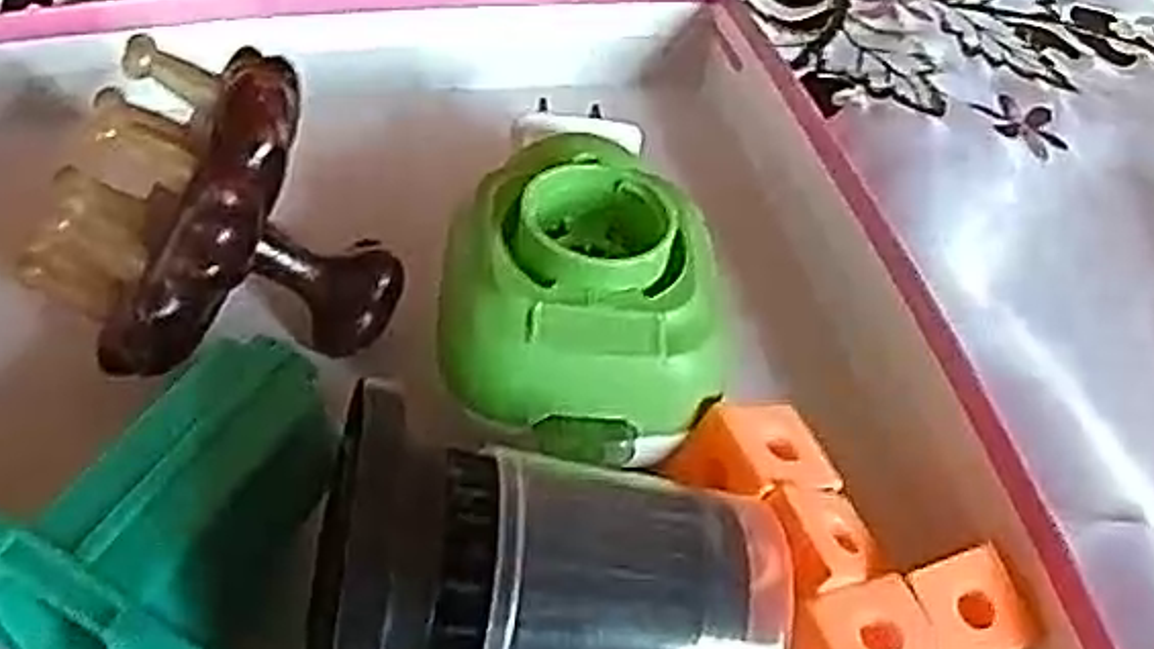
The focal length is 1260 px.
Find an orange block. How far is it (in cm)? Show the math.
Pixel: (746, 447)
Edges: (675, 450), (822, 450)
Size in the image = 822 − 675 = 147 px
Actual size ≈ 2.6 cm
Depth = focal length × actual size / size in the image = 1260 × 2.6 / 147 = 22.3 cm
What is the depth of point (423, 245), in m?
0.27
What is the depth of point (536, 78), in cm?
31.1
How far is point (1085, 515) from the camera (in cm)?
23.9
